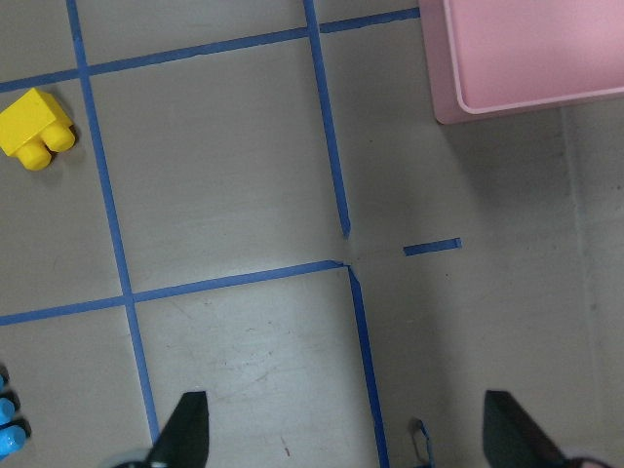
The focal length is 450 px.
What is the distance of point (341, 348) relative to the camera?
48.4 cm

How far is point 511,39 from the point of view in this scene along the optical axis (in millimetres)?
456

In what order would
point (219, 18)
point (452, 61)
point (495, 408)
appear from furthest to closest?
point (219, 18) → point (452, 61) → point (495, 408)

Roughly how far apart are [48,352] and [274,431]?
0.259m

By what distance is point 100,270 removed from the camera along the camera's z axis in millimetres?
480

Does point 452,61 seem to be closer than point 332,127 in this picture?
Yes

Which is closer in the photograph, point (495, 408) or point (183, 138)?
point (495, 408)

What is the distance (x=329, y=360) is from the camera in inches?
19.09

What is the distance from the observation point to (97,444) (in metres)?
0.493

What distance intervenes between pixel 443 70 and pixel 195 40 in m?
0.250

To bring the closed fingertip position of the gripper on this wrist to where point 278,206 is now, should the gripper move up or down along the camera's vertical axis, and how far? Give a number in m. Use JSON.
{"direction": "up", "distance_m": 0.089}

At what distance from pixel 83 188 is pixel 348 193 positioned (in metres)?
0.278

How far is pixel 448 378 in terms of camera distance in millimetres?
485

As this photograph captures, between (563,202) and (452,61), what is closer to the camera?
(452,61)

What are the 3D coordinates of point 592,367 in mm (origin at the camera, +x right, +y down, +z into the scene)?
(297, 140, 482)

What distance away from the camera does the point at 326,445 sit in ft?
1.611

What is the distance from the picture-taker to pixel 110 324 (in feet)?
1.588

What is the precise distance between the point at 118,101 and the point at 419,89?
12.25 inches

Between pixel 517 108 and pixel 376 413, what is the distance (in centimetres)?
33.4

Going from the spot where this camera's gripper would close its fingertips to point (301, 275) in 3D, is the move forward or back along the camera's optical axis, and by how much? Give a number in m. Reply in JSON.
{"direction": "forward", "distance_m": 0.319}

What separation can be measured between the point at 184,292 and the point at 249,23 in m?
0.287

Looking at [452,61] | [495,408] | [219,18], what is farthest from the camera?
[219,18]

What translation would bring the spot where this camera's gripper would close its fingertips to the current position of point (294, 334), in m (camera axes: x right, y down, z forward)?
(-0.033, 0.048, 0.323)

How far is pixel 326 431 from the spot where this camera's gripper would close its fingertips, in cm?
36.4

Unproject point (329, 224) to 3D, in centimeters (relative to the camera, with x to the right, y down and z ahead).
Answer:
(1.5, -1.2, 47.5)

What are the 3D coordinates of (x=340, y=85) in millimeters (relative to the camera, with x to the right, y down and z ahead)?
(27, -155, 465)

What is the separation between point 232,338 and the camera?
484mm
